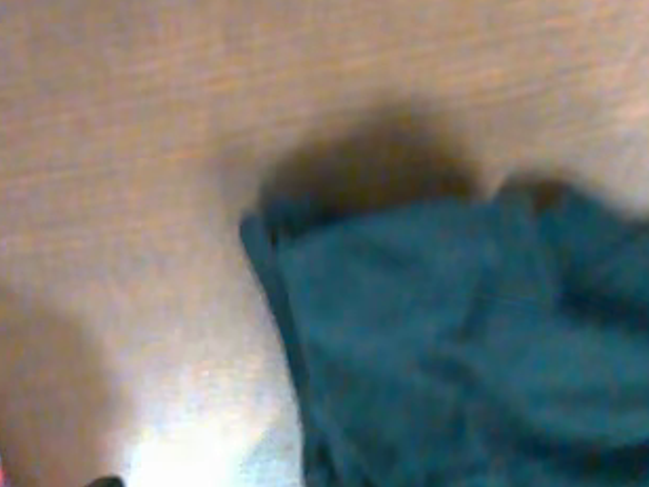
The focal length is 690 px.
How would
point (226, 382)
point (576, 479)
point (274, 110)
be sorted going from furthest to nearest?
point (226, 382) → point (274, 110) → point (576, 479)

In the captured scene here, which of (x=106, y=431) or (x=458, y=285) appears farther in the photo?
(x=106, y=431)

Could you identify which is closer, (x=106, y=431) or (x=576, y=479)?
(x=576, y=479)

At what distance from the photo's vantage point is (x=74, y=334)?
0.260m

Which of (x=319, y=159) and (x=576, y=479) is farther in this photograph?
(x=319, y=159)

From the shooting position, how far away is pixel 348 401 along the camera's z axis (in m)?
0.210

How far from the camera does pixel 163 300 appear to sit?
24.9cm

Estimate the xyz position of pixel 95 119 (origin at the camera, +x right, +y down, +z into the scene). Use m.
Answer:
(-0.074, -0.041, 0.237)

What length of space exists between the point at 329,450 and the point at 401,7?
0.459ft

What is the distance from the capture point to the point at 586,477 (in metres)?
0.198

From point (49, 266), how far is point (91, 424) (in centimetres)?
6.2

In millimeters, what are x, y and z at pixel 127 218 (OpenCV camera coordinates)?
(-66, -8, 244)

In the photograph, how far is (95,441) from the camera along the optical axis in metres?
0.270

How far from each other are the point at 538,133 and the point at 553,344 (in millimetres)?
66

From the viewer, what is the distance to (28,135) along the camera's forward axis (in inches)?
9.59

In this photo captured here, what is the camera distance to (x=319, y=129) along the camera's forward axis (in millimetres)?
223

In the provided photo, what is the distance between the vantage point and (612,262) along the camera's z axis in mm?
207

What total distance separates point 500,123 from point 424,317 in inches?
2.57

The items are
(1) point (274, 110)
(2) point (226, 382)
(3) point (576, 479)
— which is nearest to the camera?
(3) point (576, 479)

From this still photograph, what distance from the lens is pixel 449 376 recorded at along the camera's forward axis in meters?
0.206

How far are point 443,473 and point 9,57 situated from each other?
193mm

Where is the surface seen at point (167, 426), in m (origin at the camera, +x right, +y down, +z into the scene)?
(-0.058, 0.069, 0.263)

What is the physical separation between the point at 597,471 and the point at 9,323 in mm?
211
